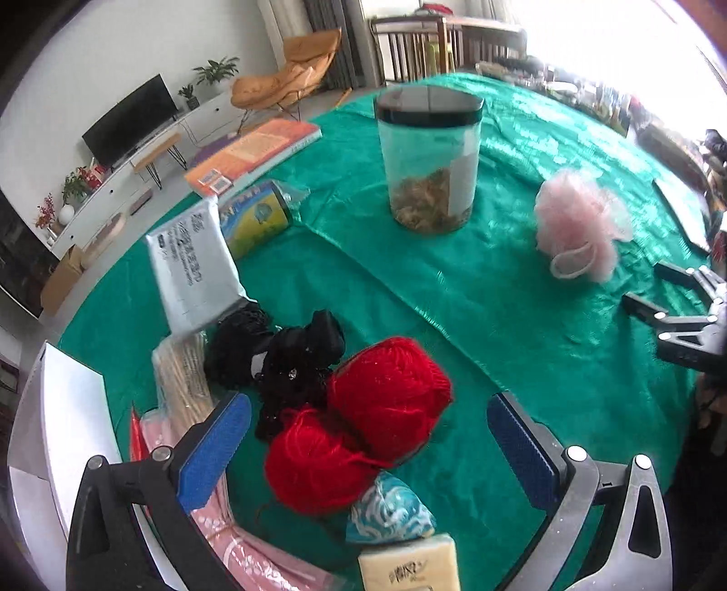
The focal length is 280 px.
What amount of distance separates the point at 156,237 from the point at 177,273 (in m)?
0.05

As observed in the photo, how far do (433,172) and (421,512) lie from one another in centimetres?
22.1

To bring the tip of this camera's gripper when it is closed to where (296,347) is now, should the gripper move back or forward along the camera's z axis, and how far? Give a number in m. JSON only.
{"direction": "forward", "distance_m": 0.032}

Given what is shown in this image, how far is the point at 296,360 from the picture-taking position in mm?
163

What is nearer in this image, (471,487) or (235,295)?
(471,487)

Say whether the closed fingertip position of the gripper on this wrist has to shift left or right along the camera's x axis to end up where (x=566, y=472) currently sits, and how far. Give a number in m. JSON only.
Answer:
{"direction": "right", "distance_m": 0.055}

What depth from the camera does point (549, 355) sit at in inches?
6.80

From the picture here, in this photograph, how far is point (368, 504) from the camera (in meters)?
0.12

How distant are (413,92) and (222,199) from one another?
0.911 feet

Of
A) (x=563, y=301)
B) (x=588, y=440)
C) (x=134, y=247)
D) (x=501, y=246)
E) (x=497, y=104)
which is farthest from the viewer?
(x=497, y=104)

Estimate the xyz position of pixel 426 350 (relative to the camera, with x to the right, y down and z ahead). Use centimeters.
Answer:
(4.1, 2.6, 19.2)

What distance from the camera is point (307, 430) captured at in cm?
13.1

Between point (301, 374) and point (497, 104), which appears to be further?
point (497, 104)

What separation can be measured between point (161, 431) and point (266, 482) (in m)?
0.09

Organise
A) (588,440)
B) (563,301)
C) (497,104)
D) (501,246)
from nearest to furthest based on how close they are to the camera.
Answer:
(588,440) < (563,301) < (501,246) < (497,104)

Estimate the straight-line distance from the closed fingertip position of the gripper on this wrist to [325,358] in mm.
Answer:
39

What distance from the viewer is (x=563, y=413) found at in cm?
15.0

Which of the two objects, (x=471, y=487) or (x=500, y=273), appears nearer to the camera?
(x=471, y=487)

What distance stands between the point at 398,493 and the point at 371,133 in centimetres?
43.8

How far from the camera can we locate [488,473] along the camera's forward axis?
0.14 m

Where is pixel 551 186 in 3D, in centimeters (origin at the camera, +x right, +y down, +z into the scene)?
(15.0, -10.3, 17.6)

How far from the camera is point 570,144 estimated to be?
0.30m

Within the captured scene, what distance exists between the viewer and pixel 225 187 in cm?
32.0

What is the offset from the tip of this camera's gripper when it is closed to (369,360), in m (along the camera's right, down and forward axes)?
(0.001, -0.010, 0.016)

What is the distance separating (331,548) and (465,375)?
0.488 feet

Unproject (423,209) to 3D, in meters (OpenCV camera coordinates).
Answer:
(0.046, -0.086, 0.219)

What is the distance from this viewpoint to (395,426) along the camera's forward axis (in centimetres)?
12.7
